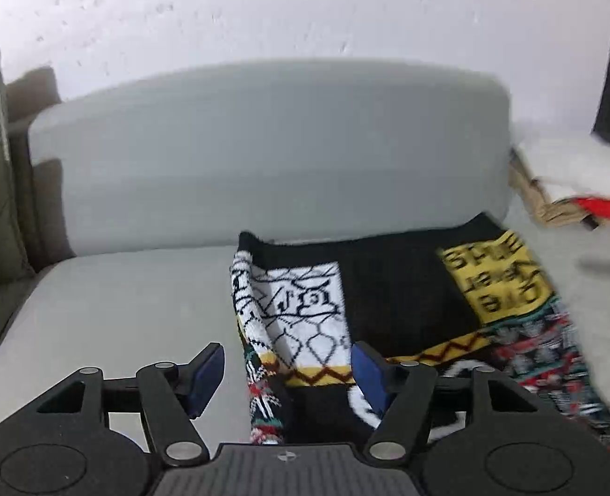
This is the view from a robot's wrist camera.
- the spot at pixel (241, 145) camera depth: 49.4 cm
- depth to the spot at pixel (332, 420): 31.4 cm
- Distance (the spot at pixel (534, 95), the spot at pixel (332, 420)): 68.6 cm
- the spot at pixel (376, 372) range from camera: 10.3 cm
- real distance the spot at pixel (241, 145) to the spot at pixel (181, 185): 11.3 cm
